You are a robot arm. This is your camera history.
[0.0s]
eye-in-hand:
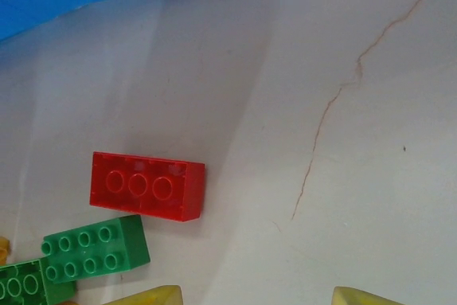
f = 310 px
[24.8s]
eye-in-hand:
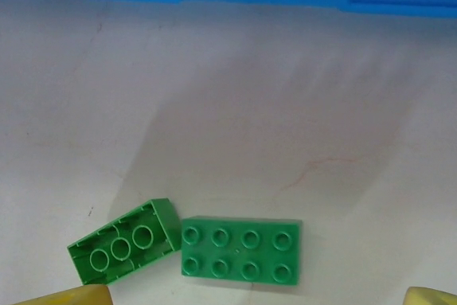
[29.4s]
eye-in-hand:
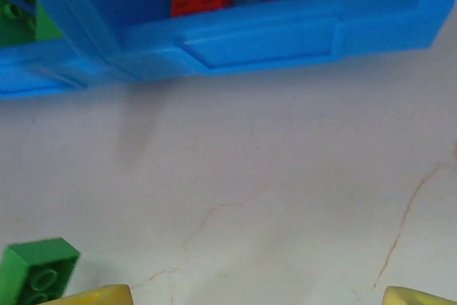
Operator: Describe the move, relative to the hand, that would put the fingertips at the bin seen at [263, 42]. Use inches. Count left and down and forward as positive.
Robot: (-0.1, -2.7, 3.4)
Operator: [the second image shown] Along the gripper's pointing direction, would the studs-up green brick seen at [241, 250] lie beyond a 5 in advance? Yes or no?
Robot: No
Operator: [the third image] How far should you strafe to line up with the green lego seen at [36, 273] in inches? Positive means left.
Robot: 4.6
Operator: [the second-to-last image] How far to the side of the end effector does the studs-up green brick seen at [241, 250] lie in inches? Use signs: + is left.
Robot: 0.3
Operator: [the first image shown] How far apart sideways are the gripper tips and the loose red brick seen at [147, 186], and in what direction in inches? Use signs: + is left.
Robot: 2.4
